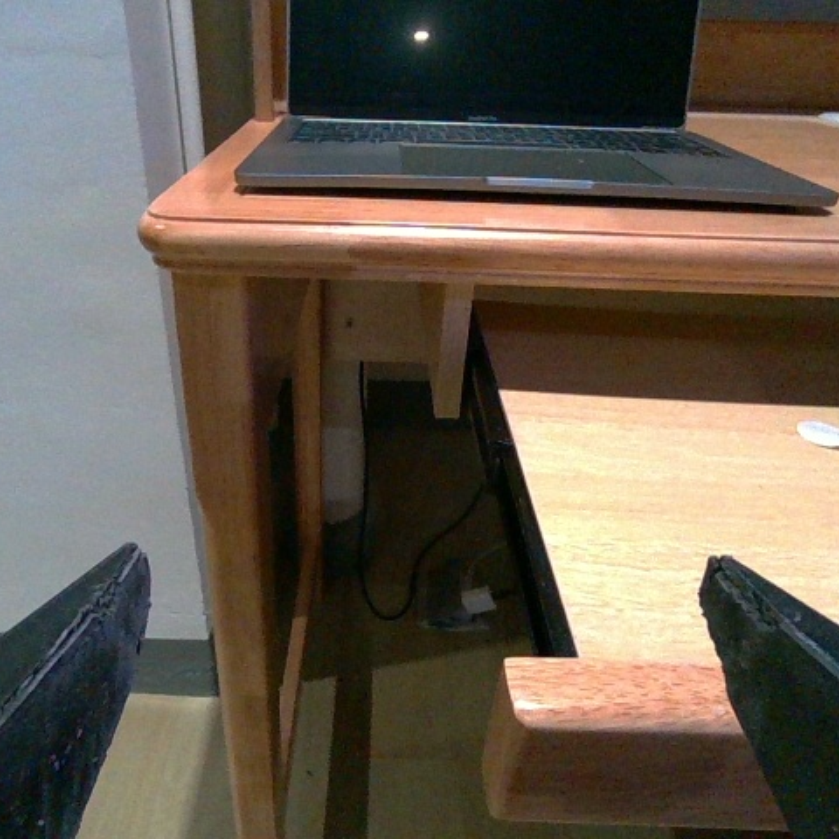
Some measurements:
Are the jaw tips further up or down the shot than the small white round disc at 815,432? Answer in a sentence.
In the shot, the jaw tips appear further down.
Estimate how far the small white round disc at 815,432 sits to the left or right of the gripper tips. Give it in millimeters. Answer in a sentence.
Seen from the wrist camera, the small white round disc at 815,432 is offset from the fingertips by 208 millimeters right.
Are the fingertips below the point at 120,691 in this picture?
No.
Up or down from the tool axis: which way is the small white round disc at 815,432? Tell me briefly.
Move down.
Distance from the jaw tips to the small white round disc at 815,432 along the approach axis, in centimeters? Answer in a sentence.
The axial distance from the jaws to the small white round disc at 815,432 is 20.8 centimeters.
